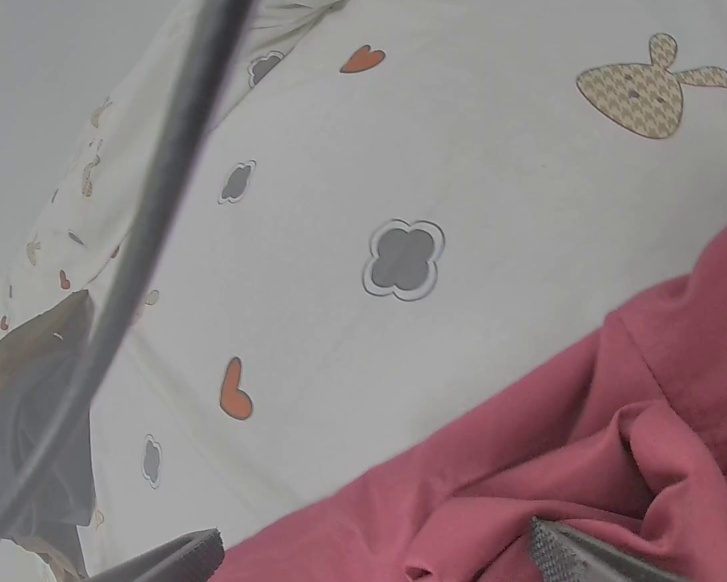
| the surface at <665, 375> z distance from camera | 8cm |
| deeper object, the surface at <332, 504> vs the surface at <592, 357> | the surface at <332, 504> |
| the surface at <549, 109> observed depth | 16cm |
| lens-to-surface at <567, 555> distance | 6cm |
| closer one (the surface at <521, 231>, the surface at <618, 244>) | the surface at <618, 244> |
| Euclidean the surface at <665, 375>–the surface at <618, 244> | 7cm |
| Distance (the surface at <521, 231>, the surface at <567, 555>) | 13cm |
| straight-line distance the surface at <549, 109> to the surface at <592, 357> | 14cm |
